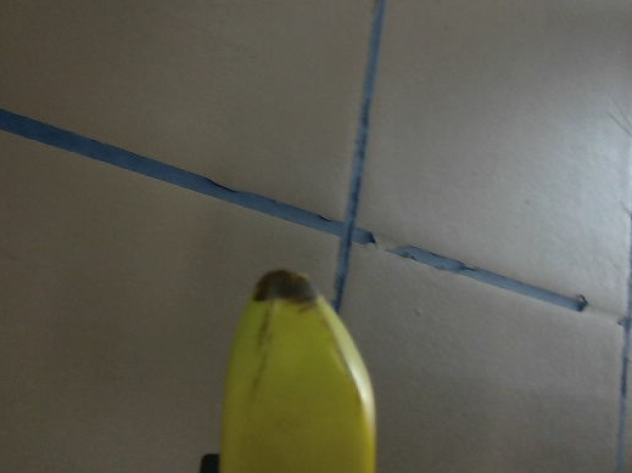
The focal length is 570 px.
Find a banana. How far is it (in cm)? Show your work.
Location: (300, 399)
Endpoints: (228, 371), (367, 371)
Size in pixels = 367 - 228 = 139 px
Real size ≈ 3.2 cm
Depth = focal length · real size / size in pixels = 570 · 3.2 / 139 = 13.1 cm
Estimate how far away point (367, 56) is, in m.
0.425
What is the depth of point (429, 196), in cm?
45.5
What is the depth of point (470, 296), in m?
0.478
